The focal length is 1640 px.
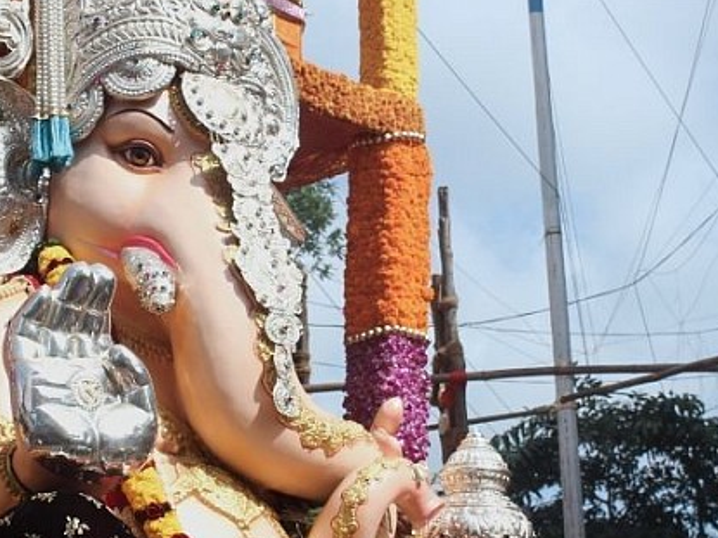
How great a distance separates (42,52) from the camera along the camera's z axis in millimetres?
3995

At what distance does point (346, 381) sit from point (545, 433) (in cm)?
526

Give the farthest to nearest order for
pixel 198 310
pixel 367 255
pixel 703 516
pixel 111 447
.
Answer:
pixel 703 516, pixel 367 255, pixel 198 310, pixel 111 447

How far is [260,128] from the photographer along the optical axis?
4144 millimetres

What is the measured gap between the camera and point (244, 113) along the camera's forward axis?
4099 mm

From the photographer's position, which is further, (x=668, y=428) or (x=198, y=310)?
(x=668, y=428)

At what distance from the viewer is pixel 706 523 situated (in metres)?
10.1

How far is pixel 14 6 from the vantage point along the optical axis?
4057mm

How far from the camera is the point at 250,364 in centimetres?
385

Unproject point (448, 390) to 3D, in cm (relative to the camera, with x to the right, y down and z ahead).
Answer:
(43, 59, 796)

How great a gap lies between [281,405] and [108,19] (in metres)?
1.04

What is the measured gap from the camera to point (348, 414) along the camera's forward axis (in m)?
5.74

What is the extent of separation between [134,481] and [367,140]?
2.49 meters

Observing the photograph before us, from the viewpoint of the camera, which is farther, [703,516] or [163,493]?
[703,516]

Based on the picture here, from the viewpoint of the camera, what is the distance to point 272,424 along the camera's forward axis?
12.7ft

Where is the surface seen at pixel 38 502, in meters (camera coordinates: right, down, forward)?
(-0.62, 0.45, 3.15)

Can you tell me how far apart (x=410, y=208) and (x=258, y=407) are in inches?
82.0

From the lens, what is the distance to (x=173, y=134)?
398cm

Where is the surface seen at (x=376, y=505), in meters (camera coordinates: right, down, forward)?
(0.04, 0.56, 3.89)

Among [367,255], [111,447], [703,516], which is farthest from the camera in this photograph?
[703,516]

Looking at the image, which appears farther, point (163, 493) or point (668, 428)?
point (668, 428)

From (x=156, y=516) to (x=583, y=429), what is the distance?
23.7 ft

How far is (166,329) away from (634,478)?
22.8 feet
